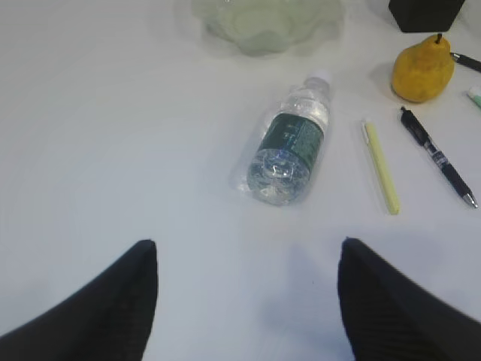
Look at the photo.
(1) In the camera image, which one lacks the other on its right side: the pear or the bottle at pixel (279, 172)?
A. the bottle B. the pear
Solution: B
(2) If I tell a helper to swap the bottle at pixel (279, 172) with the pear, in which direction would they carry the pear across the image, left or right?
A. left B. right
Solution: A
